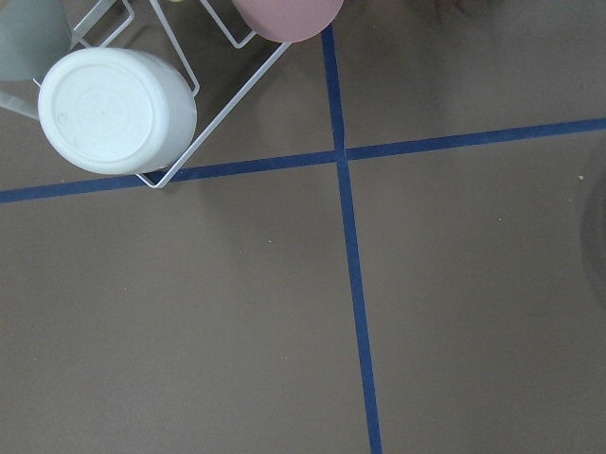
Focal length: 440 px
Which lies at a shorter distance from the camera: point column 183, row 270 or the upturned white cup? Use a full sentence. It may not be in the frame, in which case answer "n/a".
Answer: Of point column 183, row 270 and the upturned white cup, nearest the camera position is the upturned white cup.
